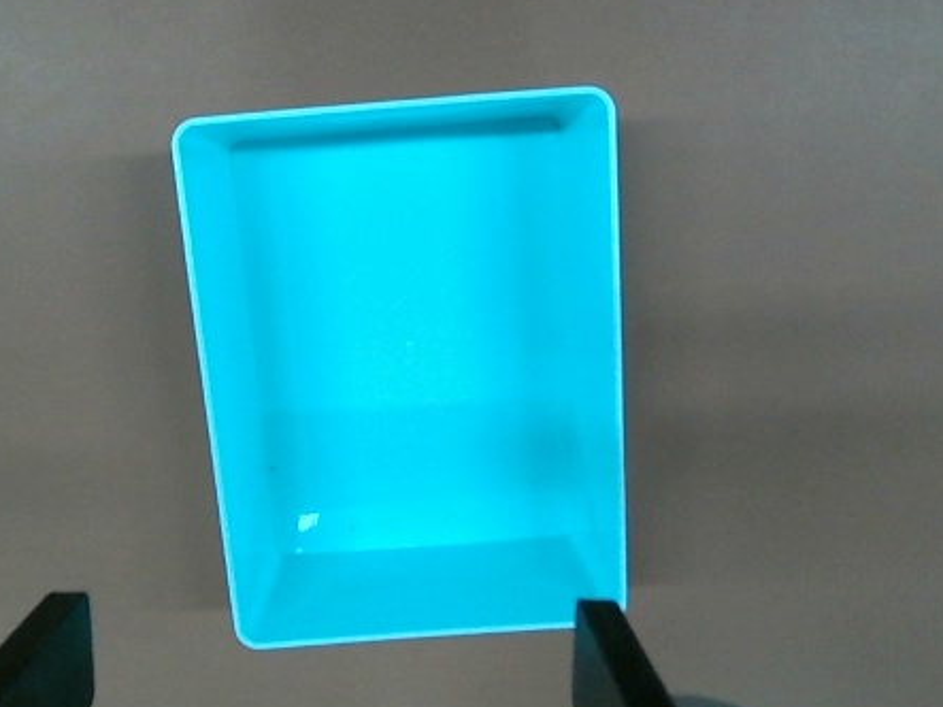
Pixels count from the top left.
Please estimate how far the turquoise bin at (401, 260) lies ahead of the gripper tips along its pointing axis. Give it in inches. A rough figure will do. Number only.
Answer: 16
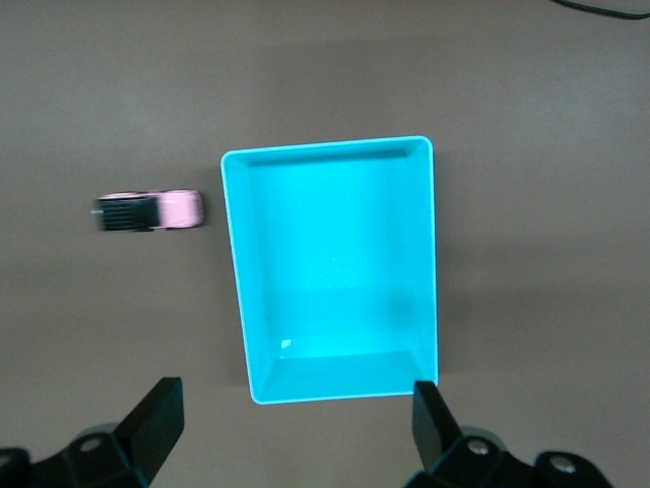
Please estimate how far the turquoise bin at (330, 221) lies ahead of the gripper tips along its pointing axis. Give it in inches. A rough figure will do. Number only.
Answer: 16
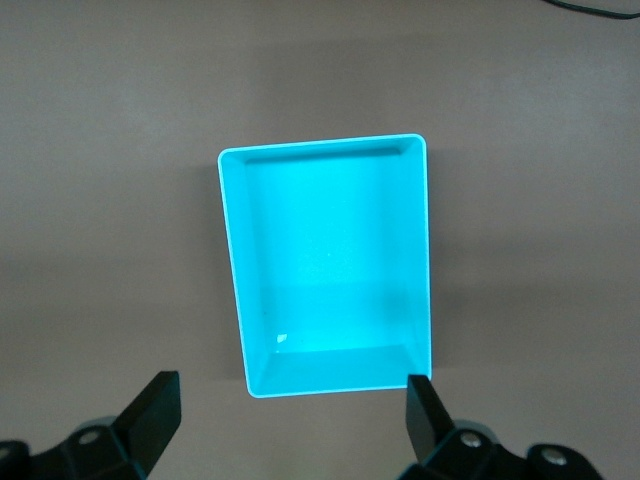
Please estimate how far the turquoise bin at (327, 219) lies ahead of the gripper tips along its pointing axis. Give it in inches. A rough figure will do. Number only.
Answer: 16
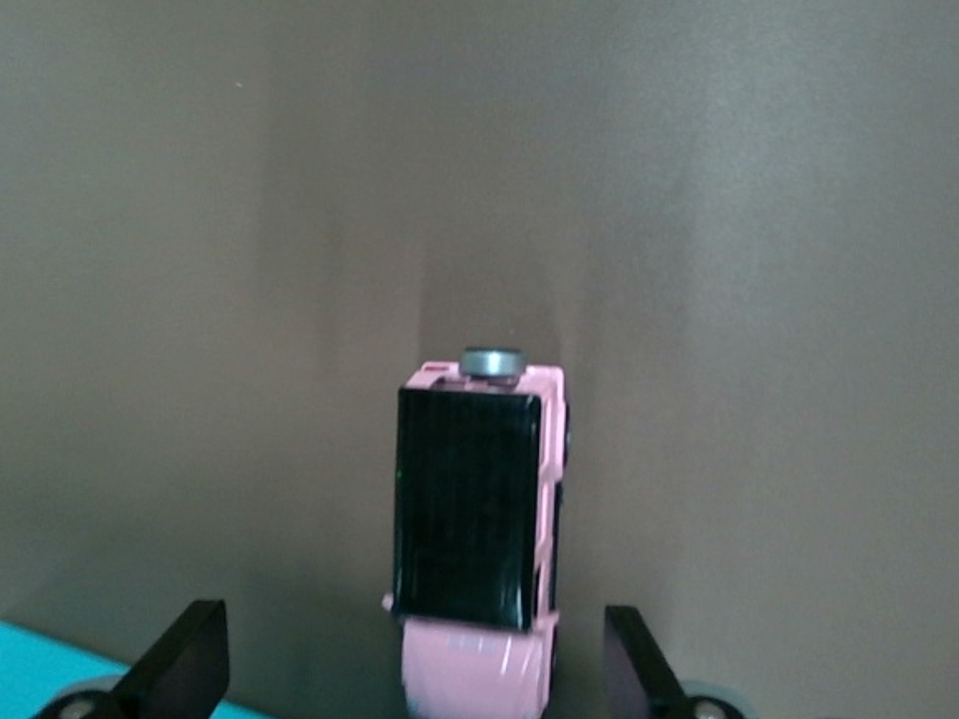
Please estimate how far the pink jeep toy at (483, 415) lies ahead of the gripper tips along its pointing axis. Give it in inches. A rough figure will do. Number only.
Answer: 1
